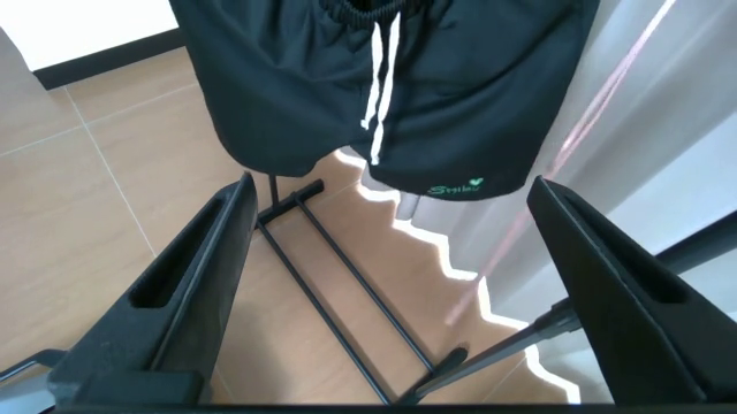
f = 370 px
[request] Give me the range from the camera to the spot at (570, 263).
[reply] 115 mm
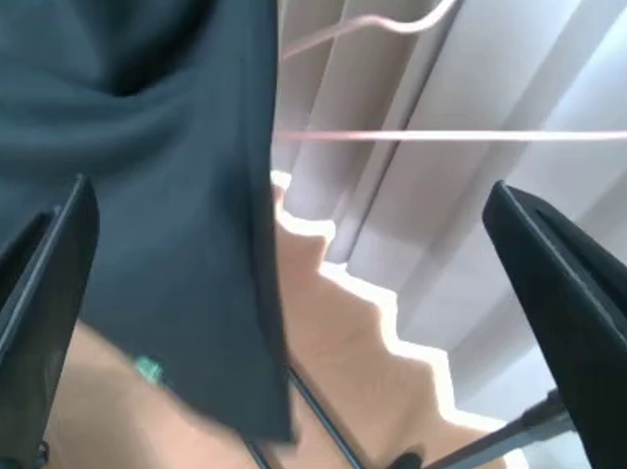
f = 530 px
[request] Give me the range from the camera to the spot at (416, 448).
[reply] 1217 mm
